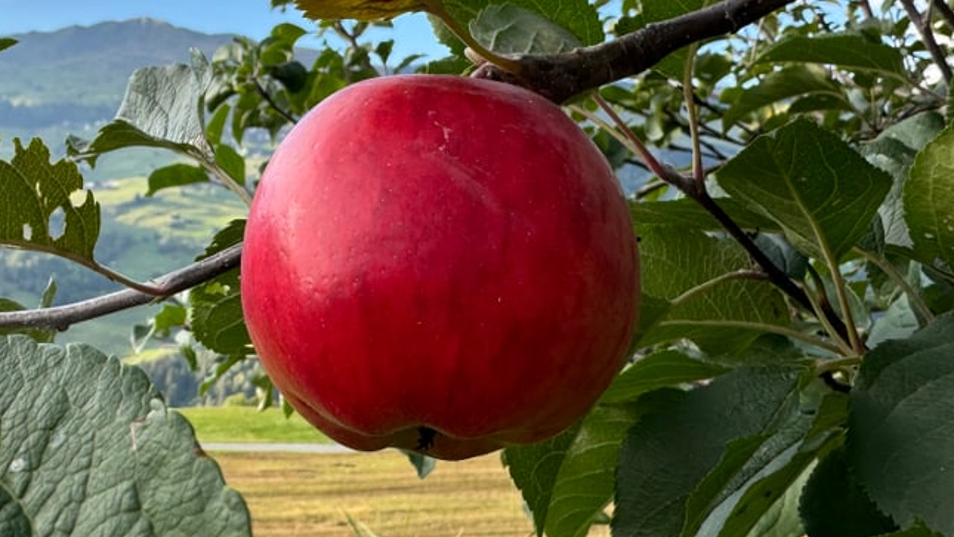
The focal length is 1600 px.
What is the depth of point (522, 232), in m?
0.284
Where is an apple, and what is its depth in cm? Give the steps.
Location: (440, 267)
Edges: (247, 222), (635, 314)
Size in pixels = √((635 - 247)² + (314 - 222)²) = 399 px
Physical size ≈ 7.2 cm
Distance from the camera = focal length · physical size / size in pixels = 1600 · 7.2 / 399 = 28.9 cm
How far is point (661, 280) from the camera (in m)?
0.396
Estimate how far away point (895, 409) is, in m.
0.339
